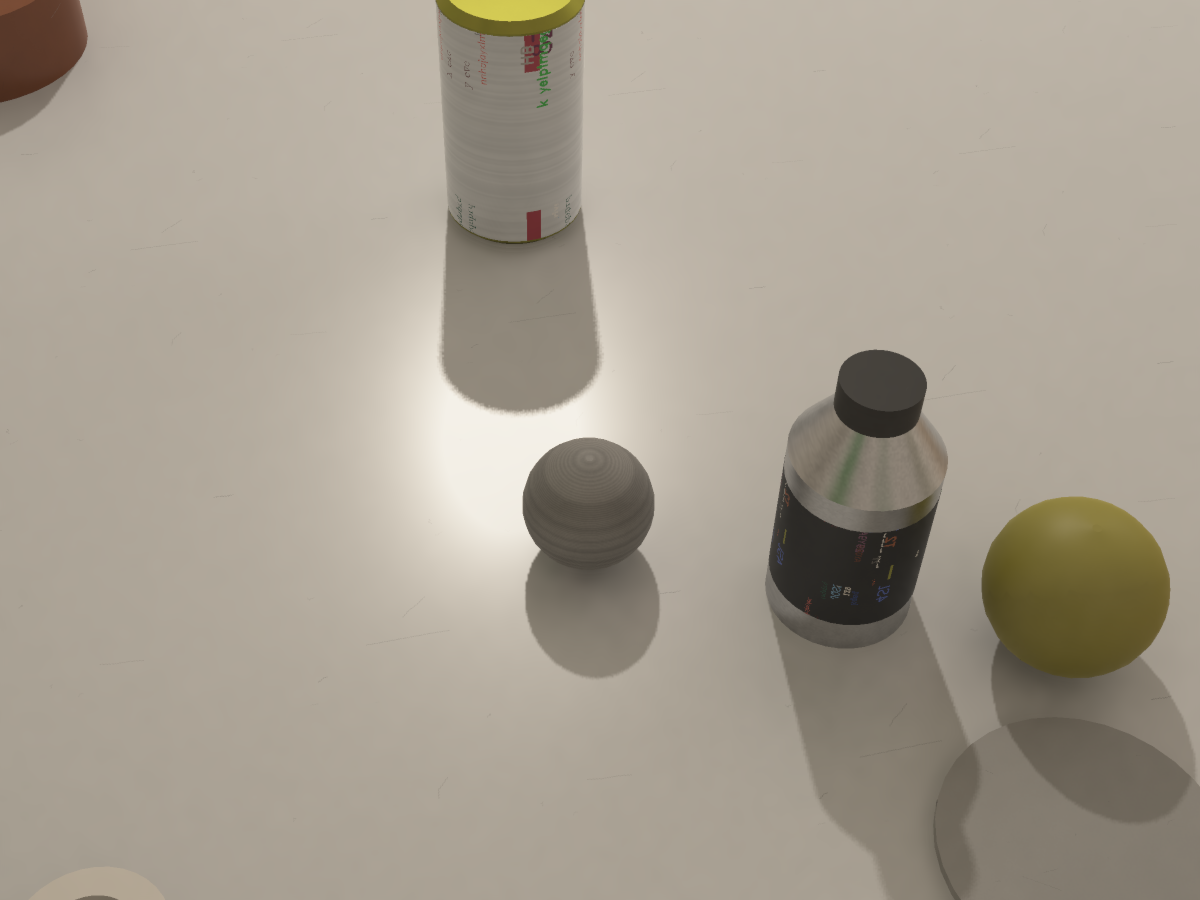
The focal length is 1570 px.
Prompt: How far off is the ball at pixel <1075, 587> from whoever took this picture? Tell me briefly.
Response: It's roughly 54.8 centimetres from the lens.

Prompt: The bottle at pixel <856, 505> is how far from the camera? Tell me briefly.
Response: I'd estimate 54.2 centimetres.

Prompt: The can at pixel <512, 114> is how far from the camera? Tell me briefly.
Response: Somewhere near 70.0 centimetres.

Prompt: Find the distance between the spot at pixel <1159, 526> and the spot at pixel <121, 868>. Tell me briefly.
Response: It comes to 42.1 centimetres.

